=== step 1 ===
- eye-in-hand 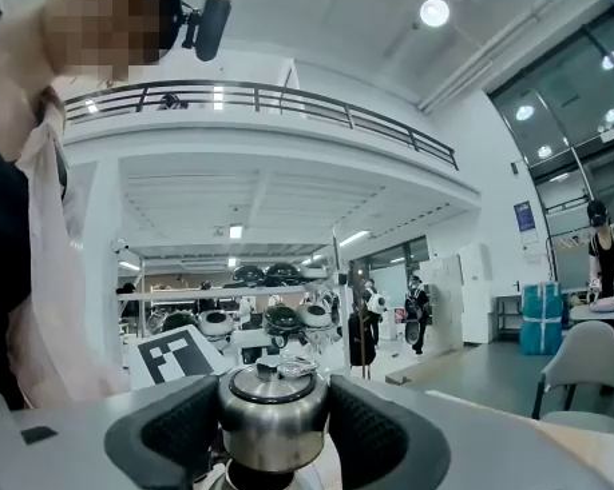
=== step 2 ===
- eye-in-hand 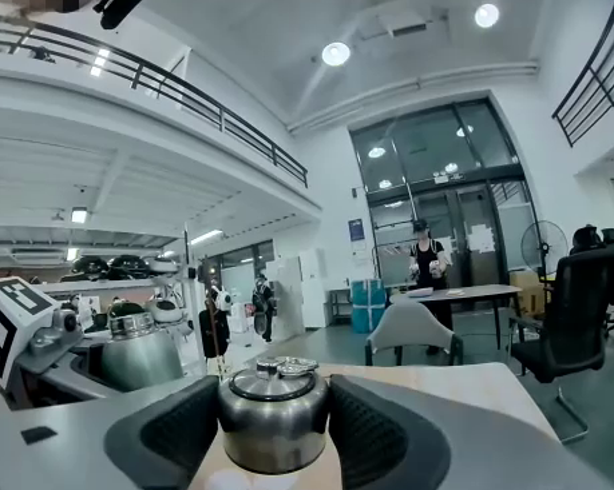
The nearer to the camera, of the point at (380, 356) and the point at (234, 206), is the point at (380, 356).
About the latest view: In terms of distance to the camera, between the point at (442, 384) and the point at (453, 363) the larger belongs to the point at (453, 363).
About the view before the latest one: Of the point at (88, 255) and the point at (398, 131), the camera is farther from the point at (398, 131).
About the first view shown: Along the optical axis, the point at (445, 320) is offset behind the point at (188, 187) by 0.90m.
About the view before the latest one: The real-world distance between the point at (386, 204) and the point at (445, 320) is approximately 2.45m.
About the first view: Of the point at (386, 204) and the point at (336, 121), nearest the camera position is the point at (336, 121).
